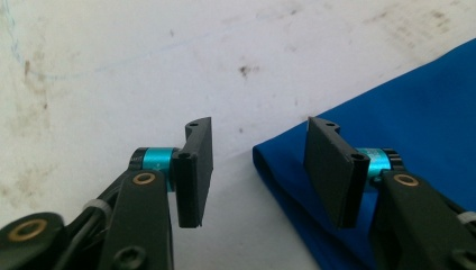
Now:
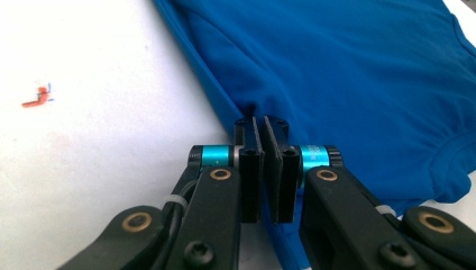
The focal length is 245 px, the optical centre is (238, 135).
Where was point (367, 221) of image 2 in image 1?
on the gripper
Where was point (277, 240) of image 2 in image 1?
moved
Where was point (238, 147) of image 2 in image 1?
on the gripper
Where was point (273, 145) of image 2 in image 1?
on the gripper
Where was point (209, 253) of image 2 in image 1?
on the gripper
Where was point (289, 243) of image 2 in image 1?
moved
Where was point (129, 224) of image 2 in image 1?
on the gripper
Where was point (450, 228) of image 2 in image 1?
on the gripper
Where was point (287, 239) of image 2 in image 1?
moved
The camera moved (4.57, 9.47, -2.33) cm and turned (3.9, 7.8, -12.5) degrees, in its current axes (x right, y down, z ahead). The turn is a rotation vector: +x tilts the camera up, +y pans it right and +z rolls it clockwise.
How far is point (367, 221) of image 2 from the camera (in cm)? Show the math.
Same point in image 1: it moves with the camera, so can't triangulate
Depth ≈ 5.6 cm
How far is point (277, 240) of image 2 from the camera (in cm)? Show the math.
Same point in image 1: it moved, so can't triangulate
Depth ≈ 9.1 cm
